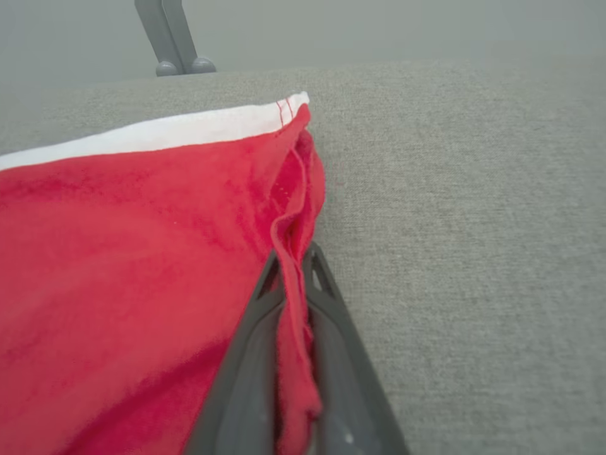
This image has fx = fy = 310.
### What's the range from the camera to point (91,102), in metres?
around 0.228 m

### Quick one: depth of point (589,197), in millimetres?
around 151 mm

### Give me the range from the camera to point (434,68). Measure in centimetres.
around 23.0 cm

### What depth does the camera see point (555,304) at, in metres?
around 0.120 m

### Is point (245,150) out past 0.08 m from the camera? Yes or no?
yes

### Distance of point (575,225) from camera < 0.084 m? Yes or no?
no

